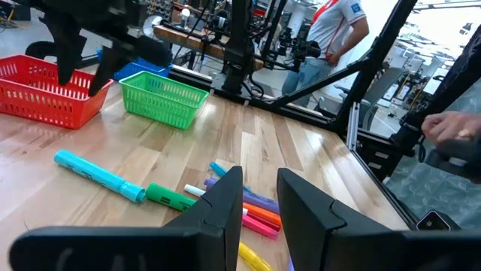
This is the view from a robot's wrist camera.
1. which closer to fingertip, the blue marker at (65,158) or the green tray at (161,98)
the blue marker
